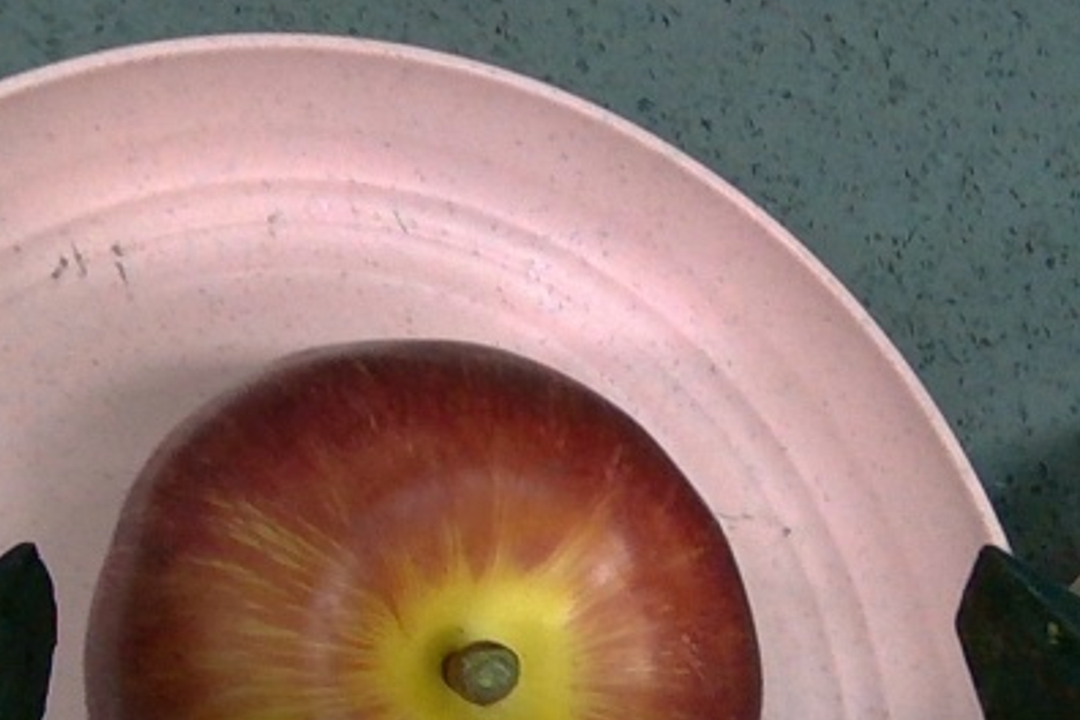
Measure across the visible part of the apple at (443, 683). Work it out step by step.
True size ≈ 7.0 cm
Opposite edges: (85, 683), (759, 683)
Apparent size = 759 − 85 = 674 px
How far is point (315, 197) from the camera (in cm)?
18.9
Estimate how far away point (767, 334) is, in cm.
19.5
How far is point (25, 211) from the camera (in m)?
0.173
